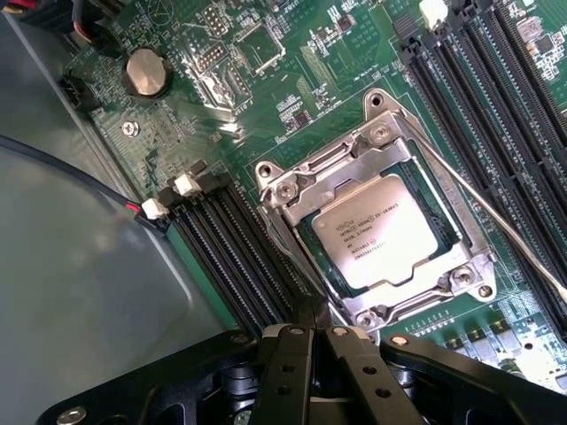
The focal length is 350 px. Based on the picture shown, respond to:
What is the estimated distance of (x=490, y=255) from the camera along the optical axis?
0.143 m

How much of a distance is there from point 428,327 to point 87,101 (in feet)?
0.637

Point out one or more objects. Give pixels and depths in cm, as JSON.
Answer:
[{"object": "green motherboard", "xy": [267, 98], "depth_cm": 15.4}, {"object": "round silver coin battery", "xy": [146, 73], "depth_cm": 15.8}, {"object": "thin metal lever", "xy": [509, 231], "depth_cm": 14.1}]

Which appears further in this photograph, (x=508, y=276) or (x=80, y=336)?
(x=508, y=276)

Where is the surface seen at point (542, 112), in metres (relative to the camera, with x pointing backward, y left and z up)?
(-0.130, -0.098, 0.039)

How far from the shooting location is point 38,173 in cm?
13.5

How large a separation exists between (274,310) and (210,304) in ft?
0.114

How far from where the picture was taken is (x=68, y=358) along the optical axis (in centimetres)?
11.0

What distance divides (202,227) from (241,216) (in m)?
0.021

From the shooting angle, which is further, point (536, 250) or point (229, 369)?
point (536, 250)

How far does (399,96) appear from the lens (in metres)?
0.143

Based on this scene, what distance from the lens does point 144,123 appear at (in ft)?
0.556

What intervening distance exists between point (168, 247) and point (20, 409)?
0.306 feet

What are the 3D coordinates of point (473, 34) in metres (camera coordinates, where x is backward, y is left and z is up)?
(-0.128, -0.071, 0.068)

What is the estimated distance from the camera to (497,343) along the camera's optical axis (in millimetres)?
156

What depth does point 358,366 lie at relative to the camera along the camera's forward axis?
0.090 metres

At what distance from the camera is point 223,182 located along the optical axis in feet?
0.510
